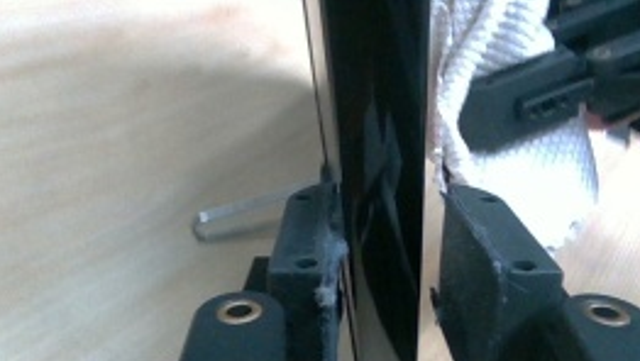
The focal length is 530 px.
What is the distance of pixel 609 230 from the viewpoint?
34.6 centimetres

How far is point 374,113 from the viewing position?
72 millimetres

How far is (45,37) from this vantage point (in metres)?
0.377

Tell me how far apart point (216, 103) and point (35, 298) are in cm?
17.7

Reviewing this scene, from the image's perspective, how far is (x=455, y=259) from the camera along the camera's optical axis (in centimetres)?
9.1

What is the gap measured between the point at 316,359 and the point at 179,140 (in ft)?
0.858

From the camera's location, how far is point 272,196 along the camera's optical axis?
30.2 centimetres

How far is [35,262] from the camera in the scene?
0.235 m

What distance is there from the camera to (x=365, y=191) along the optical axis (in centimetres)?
7.9

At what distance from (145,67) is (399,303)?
0.330m

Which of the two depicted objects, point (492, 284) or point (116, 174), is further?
point (116, 174)

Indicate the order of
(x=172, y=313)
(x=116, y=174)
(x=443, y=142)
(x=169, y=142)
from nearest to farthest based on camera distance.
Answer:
(x=443, y=142) < (x=172, y=313) < (x=116, y=174) < (x=169, y=142)

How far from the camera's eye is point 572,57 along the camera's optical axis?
16.5 cm

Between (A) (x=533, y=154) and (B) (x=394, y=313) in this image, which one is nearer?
(B) (x=394, y=313)

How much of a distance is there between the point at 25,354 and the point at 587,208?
0.215 meters

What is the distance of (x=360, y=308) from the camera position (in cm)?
9.0

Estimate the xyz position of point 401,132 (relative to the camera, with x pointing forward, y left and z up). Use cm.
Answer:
(7.3, -1.1, 0.6)

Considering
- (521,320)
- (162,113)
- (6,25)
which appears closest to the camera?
(521,320)

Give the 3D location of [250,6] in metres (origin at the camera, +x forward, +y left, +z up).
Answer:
(0.489, 0.062, 0.156)

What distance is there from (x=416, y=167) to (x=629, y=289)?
0.293 m

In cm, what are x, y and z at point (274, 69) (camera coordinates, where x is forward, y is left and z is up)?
(41.2, 3.4, 8.4)

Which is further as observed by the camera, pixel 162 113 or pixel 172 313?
pixel 162 113

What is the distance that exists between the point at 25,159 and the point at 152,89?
100 millimetres
